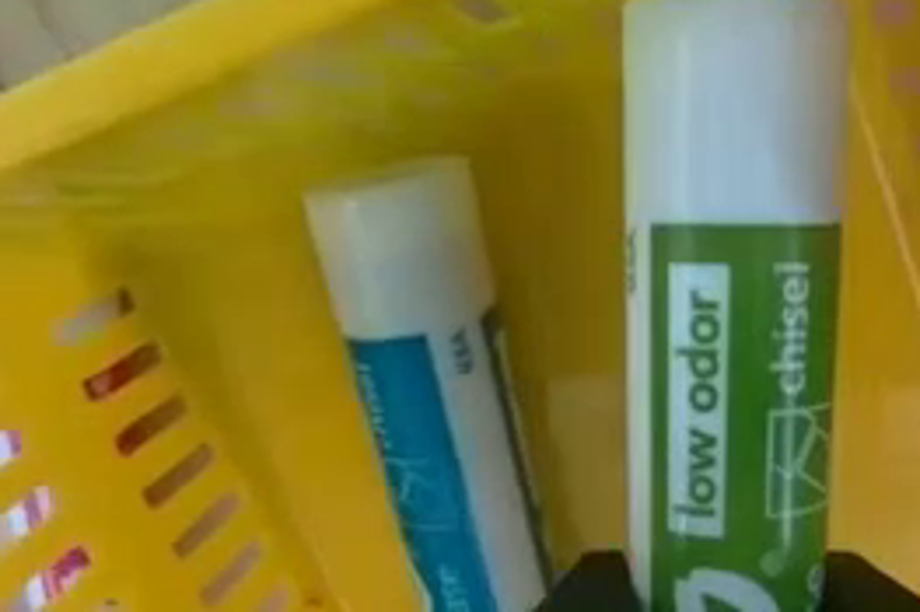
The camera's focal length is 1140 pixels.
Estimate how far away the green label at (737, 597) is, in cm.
9.0
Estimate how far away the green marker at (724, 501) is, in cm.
8.9
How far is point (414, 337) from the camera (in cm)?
12.8
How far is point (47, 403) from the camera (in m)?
0.122
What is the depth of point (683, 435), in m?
0.089
